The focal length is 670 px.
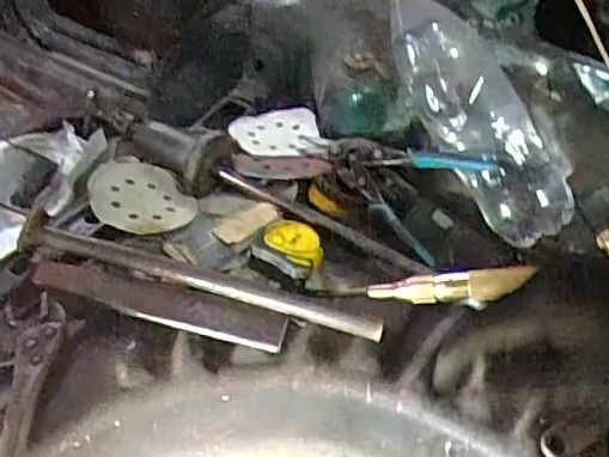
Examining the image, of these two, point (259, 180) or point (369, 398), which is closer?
point (369, 398)

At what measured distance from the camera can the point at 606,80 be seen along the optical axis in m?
0.79

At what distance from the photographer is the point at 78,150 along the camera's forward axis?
134.3 cm

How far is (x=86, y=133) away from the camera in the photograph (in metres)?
1.37

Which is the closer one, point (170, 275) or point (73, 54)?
point (170, 275)

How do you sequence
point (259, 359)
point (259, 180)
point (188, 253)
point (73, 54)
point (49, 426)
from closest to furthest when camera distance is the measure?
point (49, 426)
point (259, 359)
point (188, 253)
point (259, 180)
point (73, 54)

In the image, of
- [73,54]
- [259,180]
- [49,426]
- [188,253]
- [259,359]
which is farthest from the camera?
[73,54]

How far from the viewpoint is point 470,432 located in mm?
625

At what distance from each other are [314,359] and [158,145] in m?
0.35

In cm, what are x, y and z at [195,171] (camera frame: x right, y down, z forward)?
(-12.3, -6.4, 76.4)

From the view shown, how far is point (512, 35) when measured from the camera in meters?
0.83

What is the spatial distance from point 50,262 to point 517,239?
50.8 centimetres

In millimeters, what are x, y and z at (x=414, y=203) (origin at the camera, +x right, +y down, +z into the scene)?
(130, -29, 796)

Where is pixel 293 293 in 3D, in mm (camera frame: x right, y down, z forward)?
(-11, 67, 689)

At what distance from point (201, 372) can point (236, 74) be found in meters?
0.66

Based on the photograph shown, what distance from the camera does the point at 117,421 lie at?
614 millimetres

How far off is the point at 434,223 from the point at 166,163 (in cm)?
33.6

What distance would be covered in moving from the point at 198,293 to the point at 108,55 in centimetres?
103.4

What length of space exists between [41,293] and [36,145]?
2.549ft

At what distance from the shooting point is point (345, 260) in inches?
29.38

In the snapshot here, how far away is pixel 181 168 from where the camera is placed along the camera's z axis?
0.81 meters

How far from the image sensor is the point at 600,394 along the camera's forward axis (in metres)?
0.64

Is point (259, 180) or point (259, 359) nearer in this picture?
point (259, 359)
